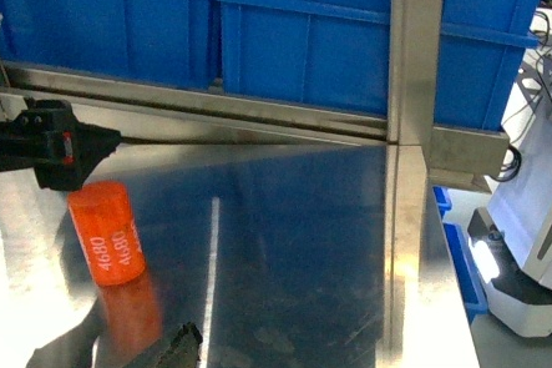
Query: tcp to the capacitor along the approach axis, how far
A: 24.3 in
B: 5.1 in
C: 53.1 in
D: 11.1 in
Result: D
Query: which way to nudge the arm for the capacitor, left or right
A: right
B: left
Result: B
